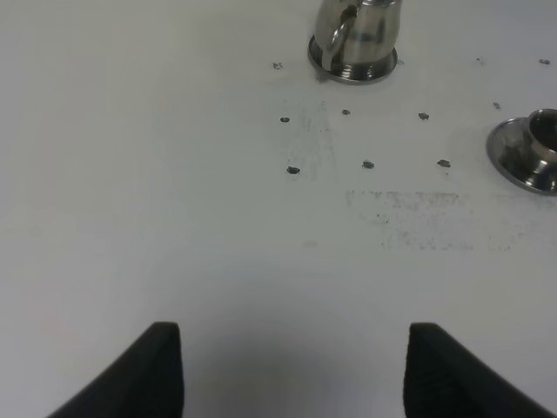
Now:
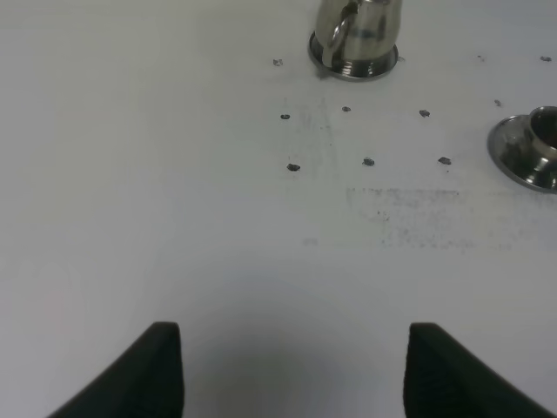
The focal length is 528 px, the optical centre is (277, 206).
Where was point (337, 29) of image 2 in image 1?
[336, 32]
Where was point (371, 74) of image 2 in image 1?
[370, 77]
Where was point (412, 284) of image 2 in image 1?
[411, 286]
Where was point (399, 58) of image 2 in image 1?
[399, 61]
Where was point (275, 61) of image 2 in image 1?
[275, 64]
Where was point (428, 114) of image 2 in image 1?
[427, 117]
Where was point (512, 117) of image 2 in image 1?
[511, 120]
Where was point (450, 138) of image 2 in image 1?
[449, 141]
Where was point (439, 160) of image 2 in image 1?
[439, 163]
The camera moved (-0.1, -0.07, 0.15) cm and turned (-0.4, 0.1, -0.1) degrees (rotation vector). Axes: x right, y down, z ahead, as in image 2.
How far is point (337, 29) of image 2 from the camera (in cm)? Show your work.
In image 1: (336, 32)
Lens distortion: small
With the camera's turn undone = (336, 32) rotated by (0.4, -0.1, 0.1) degrees = (336, 28)
Disparity in x = 336 − 337 = -1 px, too small to triangulate
Estimated depth ≈ 50.4 cm
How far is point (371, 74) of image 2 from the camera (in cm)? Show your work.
In image 1: (370, 77)
Lens distortion: small
With the camera's turn undone = (370, 77) rotated by (0.4, -0.1, 0.1) degrees = (369, 73)
Disparity in x = 369 − 371 = -2 px, too small to triangulate
Estimated depth ≈ 53.6 cm
